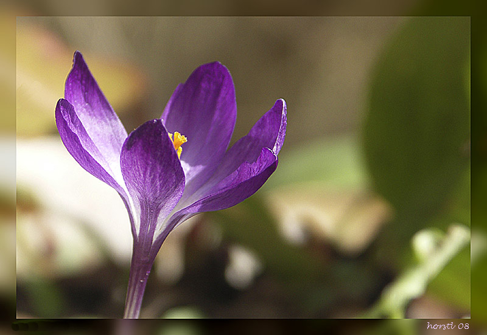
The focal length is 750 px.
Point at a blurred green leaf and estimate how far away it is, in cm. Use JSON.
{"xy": [420, 117], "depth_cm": 19.2}
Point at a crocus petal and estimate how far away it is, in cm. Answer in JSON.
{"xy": [240, 167], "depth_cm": 15.1}
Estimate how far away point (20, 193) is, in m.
0.188
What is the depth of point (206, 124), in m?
0.170
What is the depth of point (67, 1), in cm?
18.8
